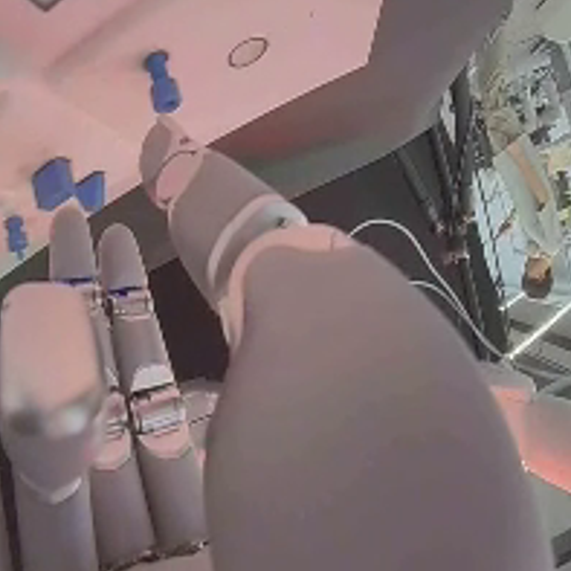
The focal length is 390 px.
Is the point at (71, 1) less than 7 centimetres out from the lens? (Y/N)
N
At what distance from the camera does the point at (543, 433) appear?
42.5 centimetres
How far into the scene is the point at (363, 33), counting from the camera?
23.8 centimetres
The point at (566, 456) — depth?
40.2 centimetres
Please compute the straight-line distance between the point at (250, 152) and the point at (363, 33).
15.7 centimetres
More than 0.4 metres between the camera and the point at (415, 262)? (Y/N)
Y
